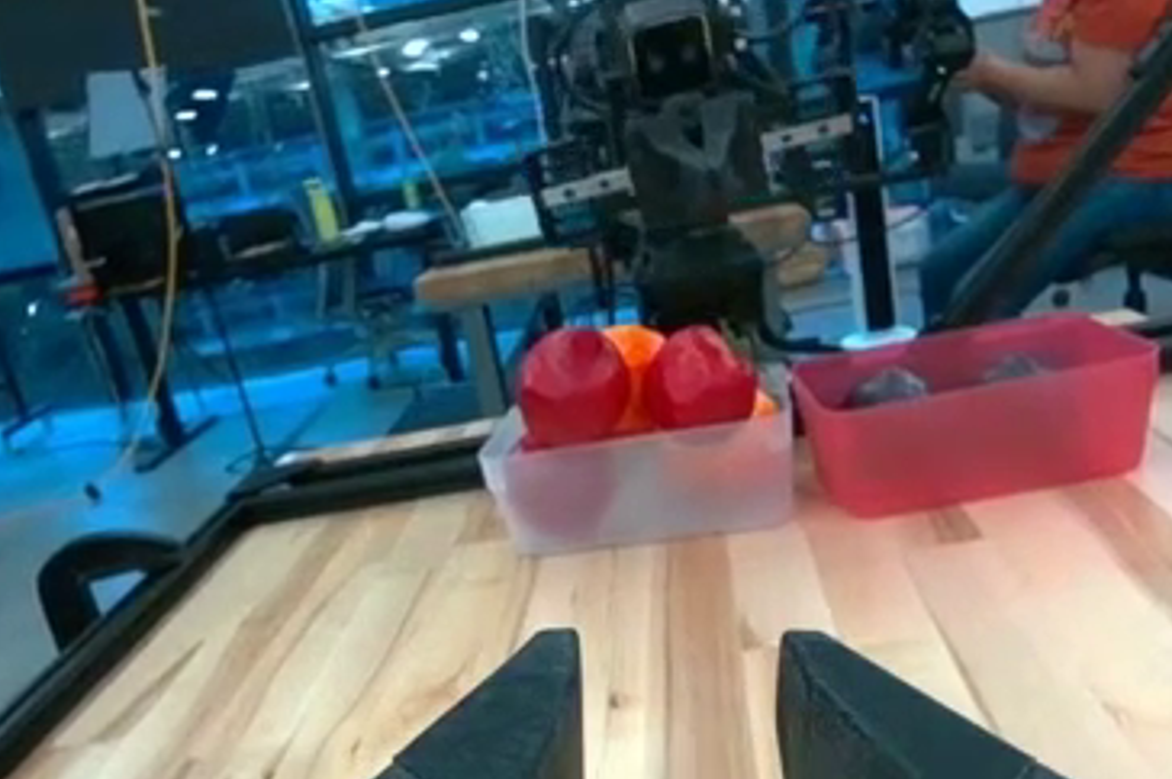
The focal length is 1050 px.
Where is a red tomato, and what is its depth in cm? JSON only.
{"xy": [577, 375], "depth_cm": 58.0}
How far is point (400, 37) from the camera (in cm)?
355.6
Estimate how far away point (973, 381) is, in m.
0.657
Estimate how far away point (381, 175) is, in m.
3.687
